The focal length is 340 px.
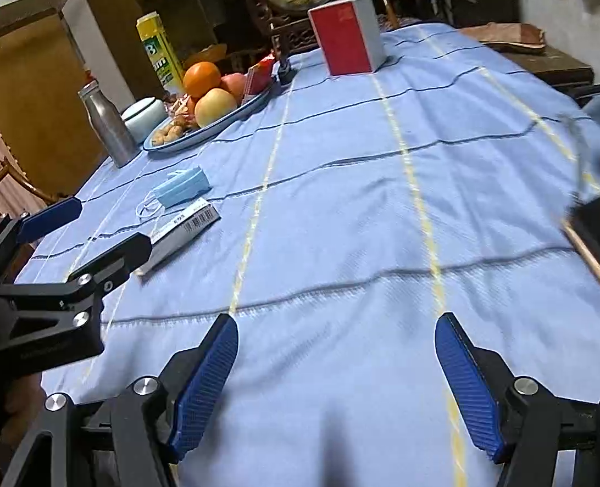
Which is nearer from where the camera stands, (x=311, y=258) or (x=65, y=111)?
(x=311, y=258)

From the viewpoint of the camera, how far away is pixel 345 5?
46.8 cm

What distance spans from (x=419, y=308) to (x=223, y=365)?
0.14m

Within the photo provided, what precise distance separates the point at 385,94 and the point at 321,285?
34.0 cm

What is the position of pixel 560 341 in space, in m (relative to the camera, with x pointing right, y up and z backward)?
(0.141, -0.056, -0.140)

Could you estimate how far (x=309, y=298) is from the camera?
23.8 cm

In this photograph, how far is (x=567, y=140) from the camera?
0.764ft

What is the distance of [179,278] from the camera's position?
31.1 centimetres

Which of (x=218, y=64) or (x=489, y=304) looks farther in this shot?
(x=218, y=64)

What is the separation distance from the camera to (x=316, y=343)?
0.686 ft

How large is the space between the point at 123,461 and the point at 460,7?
2.26 m

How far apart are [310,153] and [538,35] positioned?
4.792 ft

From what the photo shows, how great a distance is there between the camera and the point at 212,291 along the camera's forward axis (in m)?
0.28

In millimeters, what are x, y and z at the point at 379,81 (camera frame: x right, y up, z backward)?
(125, 266, -497)

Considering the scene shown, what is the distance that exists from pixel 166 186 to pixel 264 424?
330mm

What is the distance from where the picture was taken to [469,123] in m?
0.32

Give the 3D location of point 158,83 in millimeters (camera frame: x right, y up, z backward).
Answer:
(-1135, 1221, -2258)

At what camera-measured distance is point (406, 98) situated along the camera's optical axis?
416 mm

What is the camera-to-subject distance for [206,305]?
27.3 cm

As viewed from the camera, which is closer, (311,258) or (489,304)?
(489,304)

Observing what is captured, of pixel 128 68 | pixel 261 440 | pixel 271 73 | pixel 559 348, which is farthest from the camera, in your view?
pixel 128 68

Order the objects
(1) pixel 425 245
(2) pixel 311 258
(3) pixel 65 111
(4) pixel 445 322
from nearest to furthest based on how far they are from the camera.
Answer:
(4) pixel 445 322
(1) pixel 425 245
(2) pixel 311 258
(3) pixel 65 111

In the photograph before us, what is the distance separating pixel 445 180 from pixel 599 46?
126.3 centimetres
